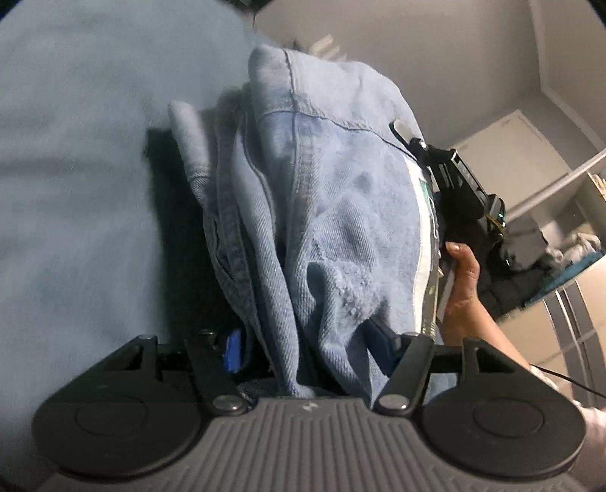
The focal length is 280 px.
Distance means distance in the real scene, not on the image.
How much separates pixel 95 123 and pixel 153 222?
3.71 inches

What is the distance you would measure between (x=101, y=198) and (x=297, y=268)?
143mm

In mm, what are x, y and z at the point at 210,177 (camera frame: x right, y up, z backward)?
(-59, 47, -162)

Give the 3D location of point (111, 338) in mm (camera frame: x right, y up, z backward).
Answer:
(-114, -48, -133)

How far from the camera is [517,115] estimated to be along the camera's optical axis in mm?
2374

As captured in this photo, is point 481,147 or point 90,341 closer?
point 90,341

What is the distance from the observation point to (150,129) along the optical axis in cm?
21.3

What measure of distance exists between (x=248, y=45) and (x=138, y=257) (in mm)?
705

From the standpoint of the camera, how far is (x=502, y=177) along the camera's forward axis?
7.879ft

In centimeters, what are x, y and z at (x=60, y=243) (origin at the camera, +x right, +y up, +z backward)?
(-14.6, 0.7, -12.3)

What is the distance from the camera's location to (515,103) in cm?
231.6

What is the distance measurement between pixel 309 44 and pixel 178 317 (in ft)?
6.63

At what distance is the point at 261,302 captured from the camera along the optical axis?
0.431ft

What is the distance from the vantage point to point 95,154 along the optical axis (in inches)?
5.88

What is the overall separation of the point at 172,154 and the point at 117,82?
3.90 inches

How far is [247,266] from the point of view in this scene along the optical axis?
0.14 m

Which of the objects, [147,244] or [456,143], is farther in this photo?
[456,143]

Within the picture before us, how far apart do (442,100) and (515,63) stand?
104.5 centimetres

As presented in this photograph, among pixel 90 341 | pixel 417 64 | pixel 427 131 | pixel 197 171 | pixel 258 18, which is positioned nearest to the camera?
pixel 90 341

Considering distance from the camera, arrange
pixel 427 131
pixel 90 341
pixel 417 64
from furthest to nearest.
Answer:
pixel 427 131 → pixel 417 64 → pixel 90 341

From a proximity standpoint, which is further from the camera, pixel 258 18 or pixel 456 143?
pixel 456 143

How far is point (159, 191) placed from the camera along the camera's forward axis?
0.21m

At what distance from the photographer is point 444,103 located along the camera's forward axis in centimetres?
223.3
